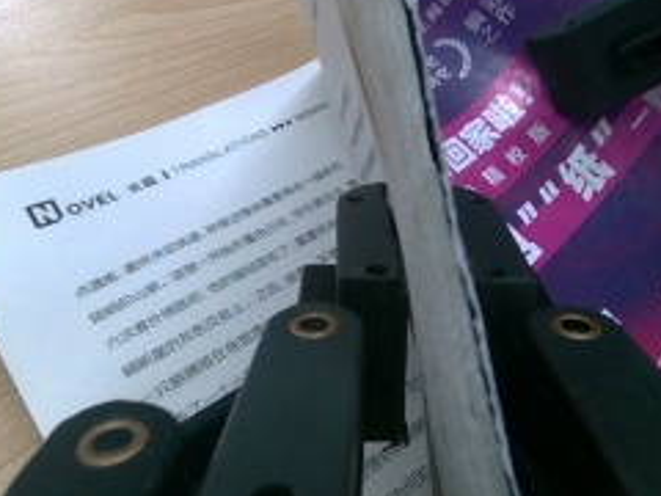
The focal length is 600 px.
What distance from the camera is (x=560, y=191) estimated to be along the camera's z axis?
0.144m

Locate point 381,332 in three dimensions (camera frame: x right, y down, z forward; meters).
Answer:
(0.007, 0.012, 0.083)

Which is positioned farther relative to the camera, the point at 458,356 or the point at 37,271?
the point at 37,271

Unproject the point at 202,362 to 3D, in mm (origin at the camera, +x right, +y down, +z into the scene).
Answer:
(-26, 23, 124)

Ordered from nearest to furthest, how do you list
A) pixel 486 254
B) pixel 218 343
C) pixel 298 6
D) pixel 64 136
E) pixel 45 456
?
pixel 45 456 → pixel 486 254 → pixel 218 343 → pixel 64 136 → pixel 298 6

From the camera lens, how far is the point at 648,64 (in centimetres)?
14.1

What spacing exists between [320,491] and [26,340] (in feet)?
0.316

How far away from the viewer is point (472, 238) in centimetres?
9.2

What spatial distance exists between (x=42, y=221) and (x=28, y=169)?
18 millimetres

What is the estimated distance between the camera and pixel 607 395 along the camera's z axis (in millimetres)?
59

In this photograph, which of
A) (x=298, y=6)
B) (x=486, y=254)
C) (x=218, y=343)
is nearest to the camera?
(x=486, y=254)

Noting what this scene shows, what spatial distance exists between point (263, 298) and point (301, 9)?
0.333ft

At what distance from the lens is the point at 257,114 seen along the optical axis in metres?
0.166

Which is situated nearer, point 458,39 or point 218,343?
point 218,343

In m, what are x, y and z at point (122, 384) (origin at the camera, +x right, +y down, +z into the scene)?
(-0.041, 0.027, 0.121)

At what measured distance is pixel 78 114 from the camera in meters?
0.164

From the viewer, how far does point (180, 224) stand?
14.4 centimetres

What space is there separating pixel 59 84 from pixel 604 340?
15.8 centimetres

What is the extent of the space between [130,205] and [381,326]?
3.40 inches

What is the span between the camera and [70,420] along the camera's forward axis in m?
0.066

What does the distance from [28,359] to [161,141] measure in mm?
64

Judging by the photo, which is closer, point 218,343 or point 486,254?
point 486,254

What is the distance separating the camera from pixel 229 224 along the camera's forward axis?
0.474ft
